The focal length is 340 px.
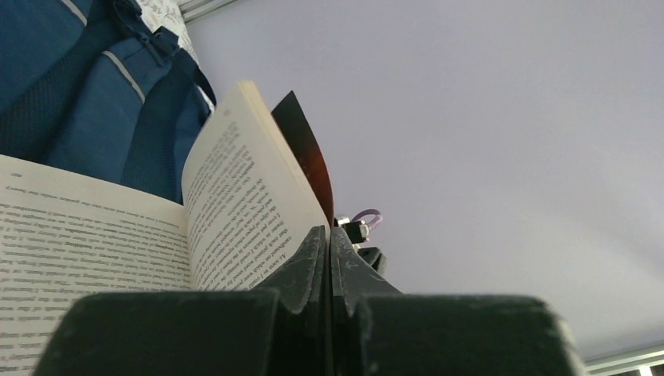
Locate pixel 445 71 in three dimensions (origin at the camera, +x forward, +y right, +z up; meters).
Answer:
(0.722, 0.242, 0.258)

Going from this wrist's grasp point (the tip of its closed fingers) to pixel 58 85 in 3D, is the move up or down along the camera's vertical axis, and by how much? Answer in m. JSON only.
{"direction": "up", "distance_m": 0.106}

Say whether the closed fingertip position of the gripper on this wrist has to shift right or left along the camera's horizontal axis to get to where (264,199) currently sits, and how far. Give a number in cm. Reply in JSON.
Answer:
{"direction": "left", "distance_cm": 3.1}

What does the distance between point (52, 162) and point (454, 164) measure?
686 millimetres

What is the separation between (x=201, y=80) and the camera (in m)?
0.543

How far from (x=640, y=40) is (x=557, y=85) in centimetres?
17.6

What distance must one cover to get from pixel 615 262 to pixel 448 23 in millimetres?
635

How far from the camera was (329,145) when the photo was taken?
763 mm

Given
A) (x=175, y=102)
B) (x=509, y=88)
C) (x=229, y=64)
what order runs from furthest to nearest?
(x=229, y=64) > (x=509, y=88) > (x=175, y=102)

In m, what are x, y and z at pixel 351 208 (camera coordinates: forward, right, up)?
(0.772, 0.042, -0.039)

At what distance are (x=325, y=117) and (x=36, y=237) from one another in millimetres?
616

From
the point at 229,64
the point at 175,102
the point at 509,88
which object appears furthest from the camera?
the point at 229,64

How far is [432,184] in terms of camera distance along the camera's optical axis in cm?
74.9

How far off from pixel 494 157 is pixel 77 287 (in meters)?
0.743

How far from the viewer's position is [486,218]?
744 millimetres

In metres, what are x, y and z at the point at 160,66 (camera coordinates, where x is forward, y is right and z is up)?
(0.445, -0.231, 0.166)

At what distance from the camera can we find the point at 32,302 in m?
0.179

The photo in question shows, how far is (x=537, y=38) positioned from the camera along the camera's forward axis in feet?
2.289

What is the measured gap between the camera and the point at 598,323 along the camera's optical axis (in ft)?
2.445

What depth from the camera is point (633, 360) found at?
2.366 feet

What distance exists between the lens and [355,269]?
0.094m

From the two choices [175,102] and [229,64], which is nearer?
[175,102]

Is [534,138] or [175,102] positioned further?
[534,138]

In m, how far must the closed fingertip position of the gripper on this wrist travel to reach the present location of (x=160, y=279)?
0.151

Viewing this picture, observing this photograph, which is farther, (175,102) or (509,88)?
(509,88)

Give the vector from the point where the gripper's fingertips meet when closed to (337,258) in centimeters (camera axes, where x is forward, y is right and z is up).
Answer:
(-4.7, 0.3, -0.2)

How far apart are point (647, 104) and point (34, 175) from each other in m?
0.983
